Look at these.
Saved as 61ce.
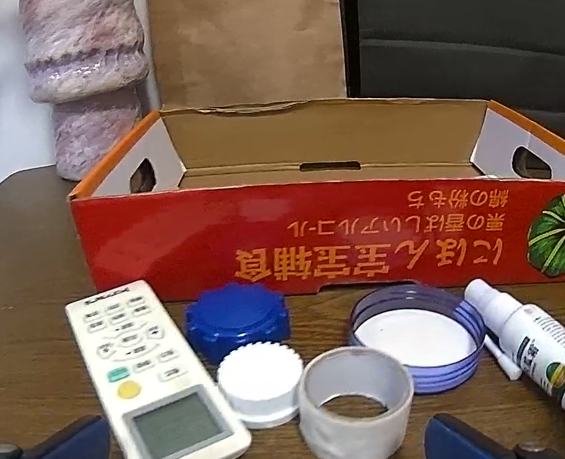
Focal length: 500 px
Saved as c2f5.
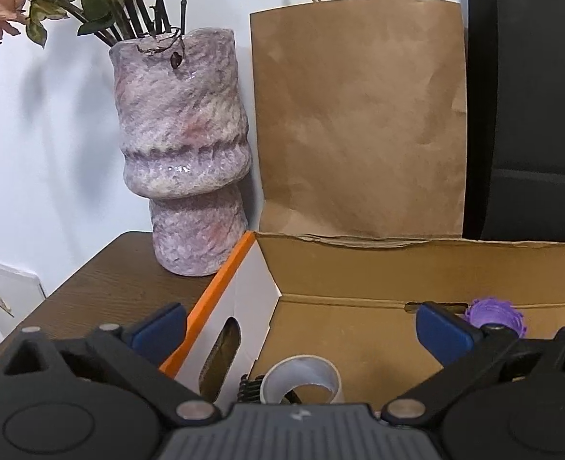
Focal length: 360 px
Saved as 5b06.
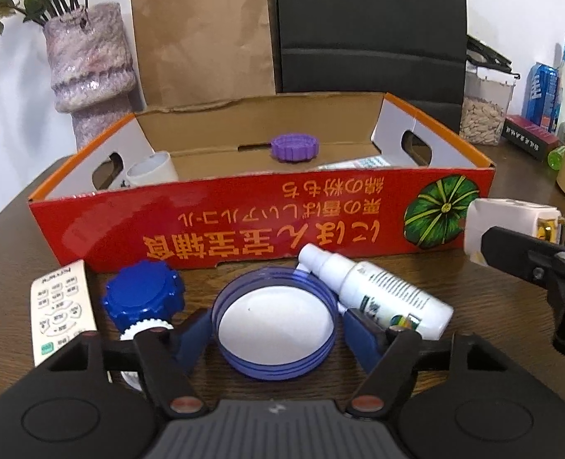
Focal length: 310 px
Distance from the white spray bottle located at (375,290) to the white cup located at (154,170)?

0.196 m

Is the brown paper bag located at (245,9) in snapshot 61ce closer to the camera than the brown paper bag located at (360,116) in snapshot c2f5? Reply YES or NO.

NO

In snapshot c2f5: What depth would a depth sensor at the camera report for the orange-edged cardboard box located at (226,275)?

0.245 m

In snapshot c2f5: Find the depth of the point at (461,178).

0.293 m

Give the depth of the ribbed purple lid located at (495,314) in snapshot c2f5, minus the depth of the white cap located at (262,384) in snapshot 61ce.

0.046 m

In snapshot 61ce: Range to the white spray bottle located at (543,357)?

0.194 m

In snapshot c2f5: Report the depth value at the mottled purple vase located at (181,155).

0.305 m

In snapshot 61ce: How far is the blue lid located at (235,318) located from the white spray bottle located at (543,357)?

0.149 m

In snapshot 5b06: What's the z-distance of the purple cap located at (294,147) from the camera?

0.330 m

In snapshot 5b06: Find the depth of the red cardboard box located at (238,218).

0.183 m

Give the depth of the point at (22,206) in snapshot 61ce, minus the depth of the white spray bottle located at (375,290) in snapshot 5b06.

0.309 m

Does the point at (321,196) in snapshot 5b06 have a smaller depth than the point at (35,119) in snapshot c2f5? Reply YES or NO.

YES

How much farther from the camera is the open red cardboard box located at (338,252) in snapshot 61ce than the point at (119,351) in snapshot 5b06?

0.186 m

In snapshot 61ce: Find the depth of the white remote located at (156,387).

0.199 m

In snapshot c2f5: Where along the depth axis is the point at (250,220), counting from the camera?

0.429 m

